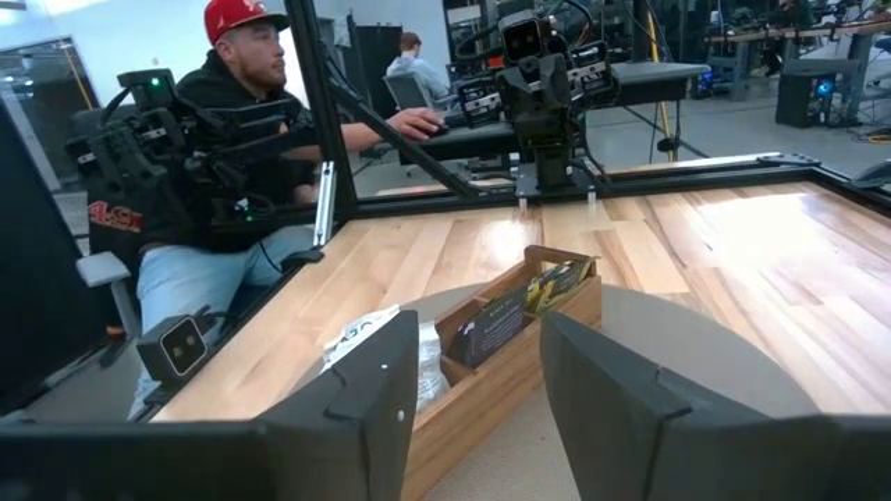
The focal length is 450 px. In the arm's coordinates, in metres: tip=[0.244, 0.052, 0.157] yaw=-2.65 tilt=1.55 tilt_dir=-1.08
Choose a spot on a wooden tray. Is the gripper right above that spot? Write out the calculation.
Wooden tray: pixel (490, 388)
Where the gripper would land: below the image
Offset right in the image: about 0.003 m
Offset up in the image: about 0.152 m
Image right, in the arm's axes = (cos(yaw), sin(yaw)) = (cos(-2.65), sin(-2.65)) = (-0.882, -0.472)
Image up, in the arm's axes = (-sin(yaw), cos(yaw)) = (0.472, -0.882)
Move = offset right * image right + offset up * image up = 0.003 * (-0.882, -0.472) + 0.152 * (0.472, -0.882) = (0.069, -0.135) m
Goal = tip + move = (0.244, 0.052) + (0.069, -0.135) = (0.313, -0.083) m
Length of the move = sqrt(0.069^2 + (-0.135)^2) = 0.152 m
Lined up (within 0.02 m)? 0.152 >= 0.02, so no
